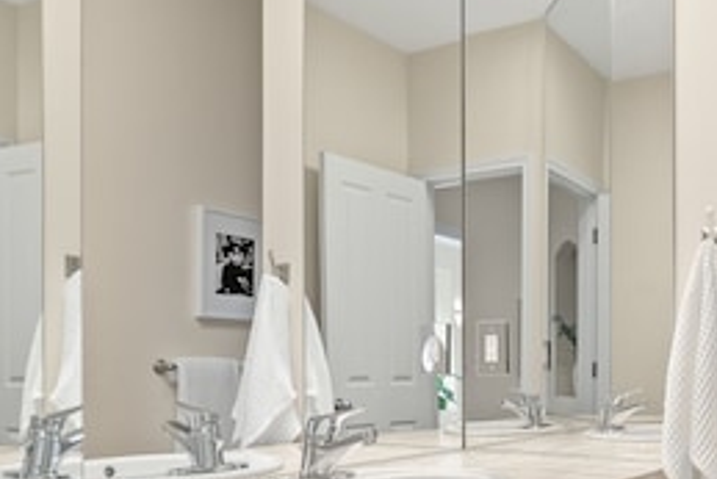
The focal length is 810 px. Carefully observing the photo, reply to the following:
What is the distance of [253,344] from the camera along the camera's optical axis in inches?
66.2

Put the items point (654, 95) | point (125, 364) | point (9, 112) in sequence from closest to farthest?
1. point (9, 112)
2. point (125, 364)
3. point (654, 95)

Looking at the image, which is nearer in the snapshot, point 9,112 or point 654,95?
point 9,112

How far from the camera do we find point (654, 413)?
2.38 metres

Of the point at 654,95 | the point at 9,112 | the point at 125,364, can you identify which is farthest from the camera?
the point at 654,95

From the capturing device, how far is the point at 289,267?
5.72 feet

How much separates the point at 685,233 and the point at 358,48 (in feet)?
2.77

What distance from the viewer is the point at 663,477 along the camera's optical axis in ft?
5.39

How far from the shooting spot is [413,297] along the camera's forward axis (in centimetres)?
202

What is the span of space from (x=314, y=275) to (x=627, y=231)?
1.14 meters

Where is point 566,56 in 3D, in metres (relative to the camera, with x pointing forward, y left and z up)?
(2.47, -0.63, 0.55)

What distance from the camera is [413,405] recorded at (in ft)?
6.60

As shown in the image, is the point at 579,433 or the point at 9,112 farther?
the point at 579,433

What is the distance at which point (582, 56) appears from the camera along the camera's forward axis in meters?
2.52

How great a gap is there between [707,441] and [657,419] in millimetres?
880

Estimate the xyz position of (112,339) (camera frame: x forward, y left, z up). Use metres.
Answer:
(1.49, 0.39, -0.18)

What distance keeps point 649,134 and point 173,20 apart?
1.36m

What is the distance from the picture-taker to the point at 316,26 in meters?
1.86

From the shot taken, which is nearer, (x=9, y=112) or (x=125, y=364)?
(x=9, y=112)

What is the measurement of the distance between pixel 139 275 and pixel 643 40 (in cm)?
168

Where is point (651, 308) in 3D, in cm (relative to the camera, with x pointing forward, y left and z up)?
(238, -90, -20)

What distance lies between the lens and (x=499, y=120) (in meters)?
2.25

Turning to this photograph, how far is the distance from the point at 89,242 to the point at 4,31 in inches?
15.5
